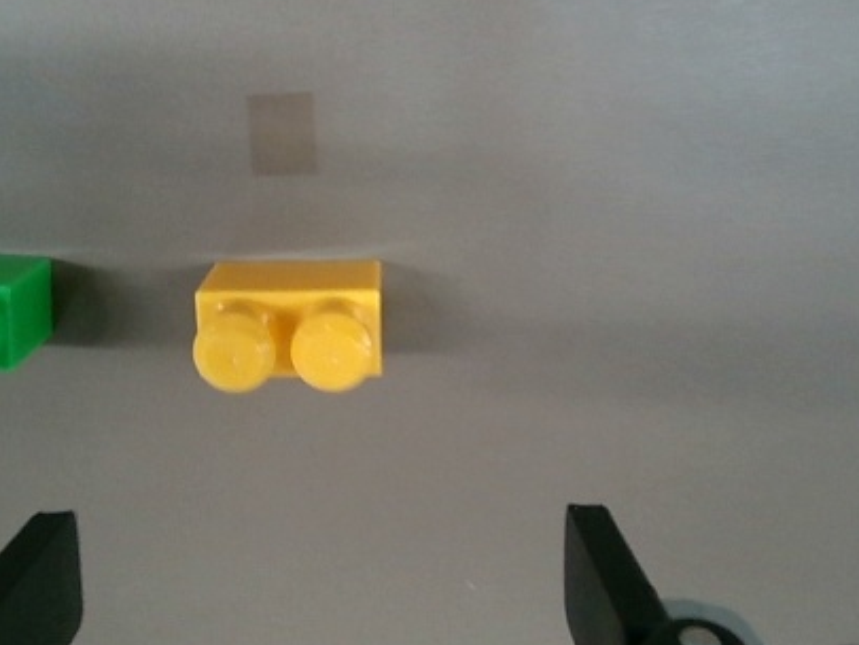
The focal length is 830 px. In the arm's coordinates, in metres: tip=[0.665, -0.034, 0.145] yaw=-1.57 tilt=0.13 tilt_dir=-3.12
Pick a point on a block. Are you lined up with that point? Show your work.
Block: at (274, 319)
Going straight down, the gripper lands at: (344, 338)
Offset right in the picture ≈ -0.024 m
Offset up in the picture ≈ 0.001 m
Picture right, in the arm's axes = (cos(yaw), sin(yaw)) = (cos(-1.57), sin(-1.57)) = (0.001, -1.000)
Picture up, in the arm's axes = (-sin(yaw), cos(yaw)) = (1.000, 0.001)
Move = offset right * picture right + offset up * picture up = -0.024 * (0.001, -1.000) + 0.001 * (1.000, 0.001) = (0.001, 0.024) m
Target = tip + move = (0.665, -0.034) + (0.001, 0.024) = (0.666, -0.010) m
Length of the move = sqrt(0.001^2 + 0.024^2) = 0.024 m
Lined up (within 0.02 m)? 0.024 >= 0.02, so no
